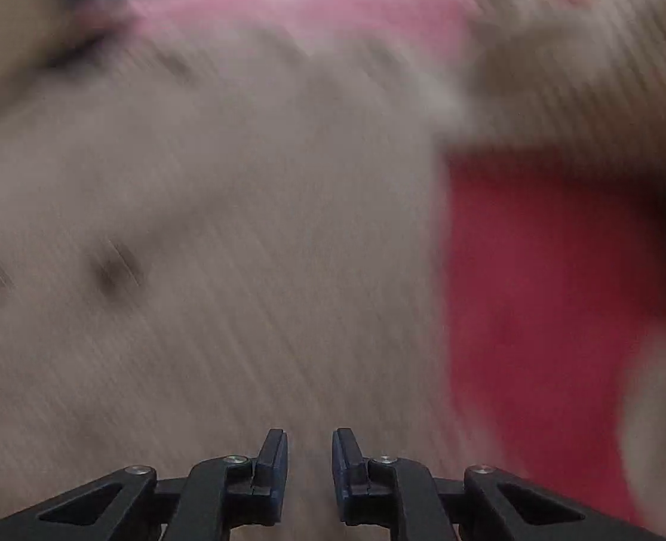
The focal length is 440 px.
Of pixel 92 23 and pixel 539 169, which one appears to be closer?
pixel 539 169

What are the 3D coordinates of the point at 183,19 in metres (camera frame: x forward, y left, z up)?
(0.558, 0.213, 0.383)

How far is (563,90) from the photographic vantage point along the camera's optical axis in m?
0.243

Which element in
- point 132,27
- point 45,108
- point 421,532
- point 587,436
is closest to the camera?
point 421,532

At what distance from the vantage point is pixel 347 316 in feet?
0.620

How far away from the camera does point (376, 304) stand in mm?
193

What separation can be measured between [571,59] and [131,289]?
29.8 cm

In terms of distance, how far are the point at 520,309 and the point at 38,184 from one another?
0.351 metres

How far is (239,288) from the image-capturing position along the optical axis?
0.660 ft

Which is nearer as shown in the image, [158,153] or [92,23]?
[158,153]

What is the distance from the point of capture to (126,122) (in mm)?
329

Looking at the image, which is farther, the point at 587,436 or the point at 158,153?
the point at 158,153

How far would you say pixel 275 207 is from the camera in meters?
0.233

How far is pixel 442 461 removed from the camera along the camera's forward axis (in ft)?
0.507

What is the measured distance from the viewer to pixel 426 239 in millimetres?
219

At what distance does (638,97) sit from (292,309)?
0.246 meters

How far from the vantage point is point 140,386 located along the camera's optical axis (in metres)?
0.171

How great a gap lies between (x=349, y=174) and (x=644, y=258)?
7.24 inches

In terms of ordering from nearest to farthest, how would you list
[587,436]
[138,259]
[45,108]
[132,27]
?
1. [587,436]
2. [138,259]
3. [45,108]
4. [132,27]

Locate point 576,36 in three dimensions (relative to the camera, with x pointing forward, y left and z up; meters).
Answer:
(0.234, -0.160, 0.163)

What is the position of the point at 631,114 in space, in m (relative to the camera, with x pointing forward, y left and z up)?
(0.220, -0.185, 0.105)

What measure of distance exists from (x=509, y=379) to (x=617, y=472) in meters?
0.066

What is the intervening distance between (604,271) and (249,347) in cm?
19.2
